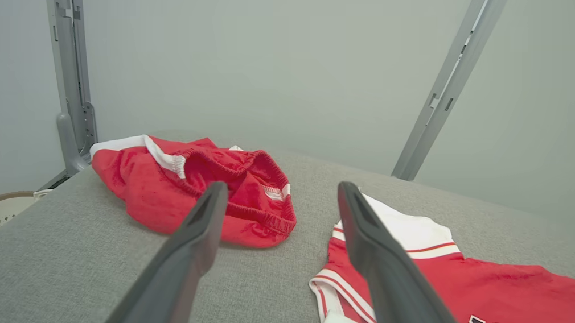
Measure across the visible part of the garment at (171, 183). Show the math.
True size ~ 23.2 cm
Edges: (96, 172), (291, 202)
Size in pixels = sqrt((291 - 96)**2 + (202 - 172)**2) = 197 px
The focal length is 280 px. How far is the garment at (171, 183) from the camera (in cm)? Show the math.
Distance from the camera = focal length * true size / size in pixels = 280 * 23.2 / 197 = 33.0 cm
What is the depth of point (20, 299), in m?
0.215
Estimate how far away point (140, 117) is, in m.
0.872
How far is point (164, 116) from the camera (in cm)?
85.9
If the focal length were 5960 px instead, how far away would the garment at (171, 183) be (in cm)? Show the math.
Distance from the camera = focal length * true size / size in pixels = 5960 * 23.2 / 197 = 701.9 cm
